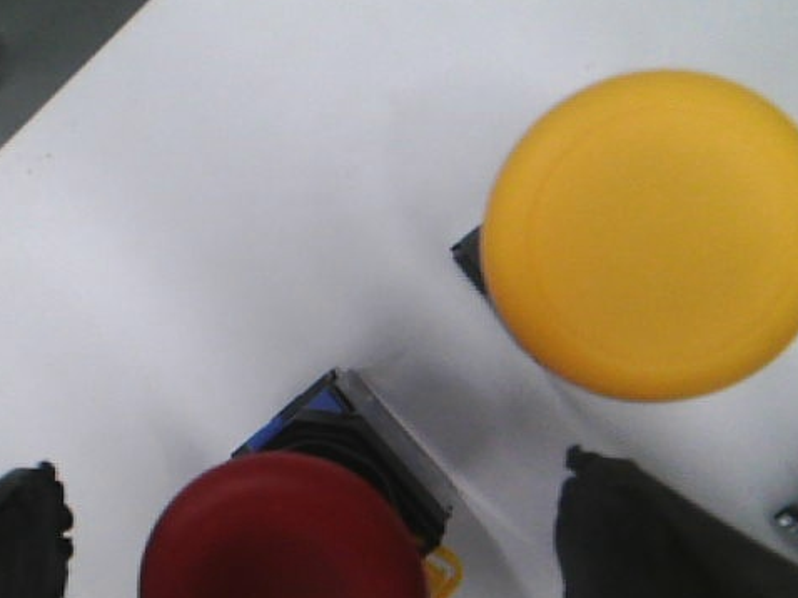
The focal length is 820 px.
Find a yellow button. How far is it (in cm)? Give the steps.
Position in the image: (660, 224)
Opposite edges: (657, 72), (657, 398)
Span in pixels = 398 - 72 = 326 px
Real span ≈ 3.7 cm
Distance = focal length × real span / span in pixels = 820 × 3.7 / 326 = 9.3 cm
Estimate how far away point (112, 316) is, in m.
0.186
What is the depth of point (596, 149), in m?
0.093
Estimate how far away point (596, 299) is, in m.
0.094
